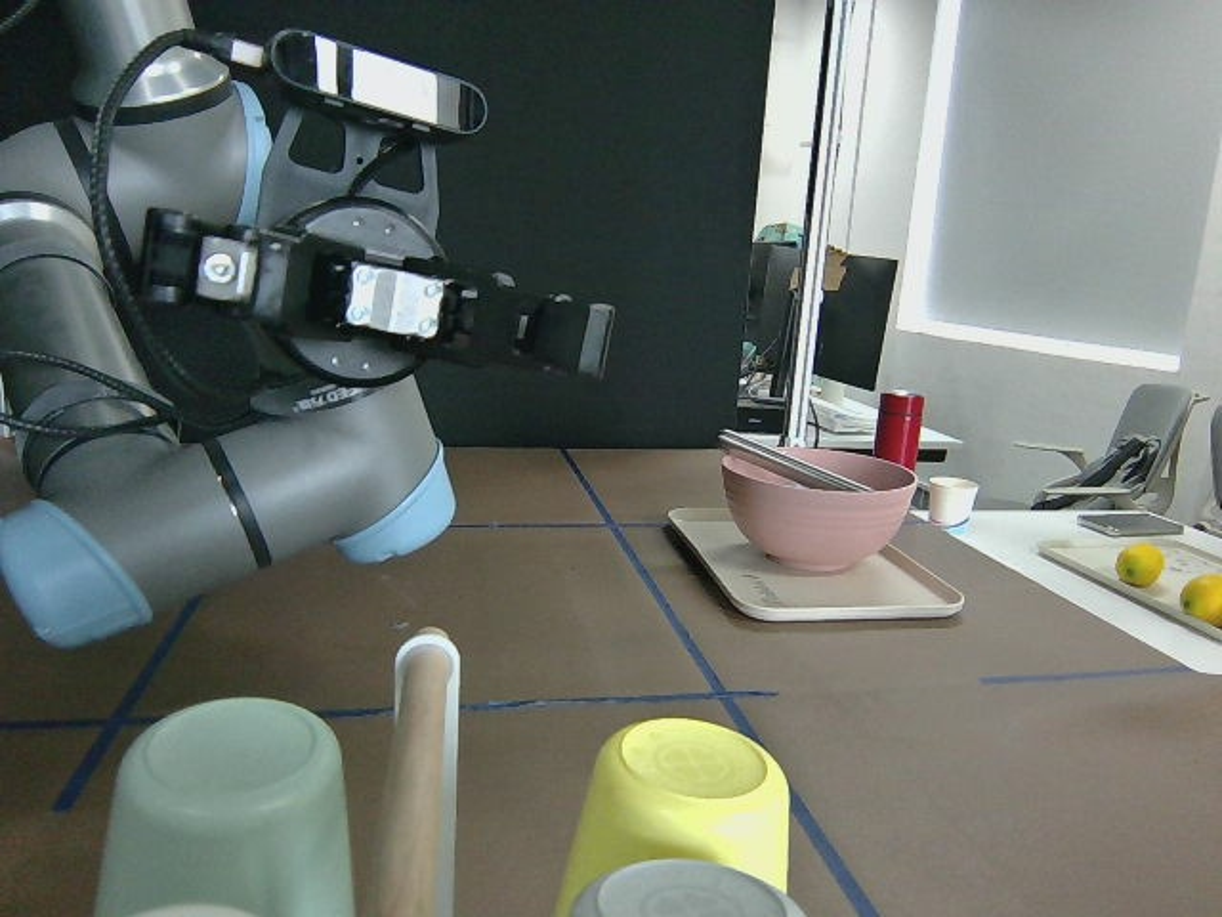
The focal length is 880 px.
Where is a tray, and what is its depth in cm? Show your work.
Pixel: (888, 587)
Opposite edges: (697, 554), (954, 611)
Span in the image = √((954 - 697)² + (611 - 554)²) = 263 px
Physical span ≈ 25.3 cm
Depth = focal length · physical span / span in the image = 880 · 25.3 / 263 = 84.7 cm
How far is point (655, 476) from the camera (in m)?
1.244
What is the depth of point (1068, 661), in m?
0.715
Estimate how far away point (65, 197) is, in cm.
50.7
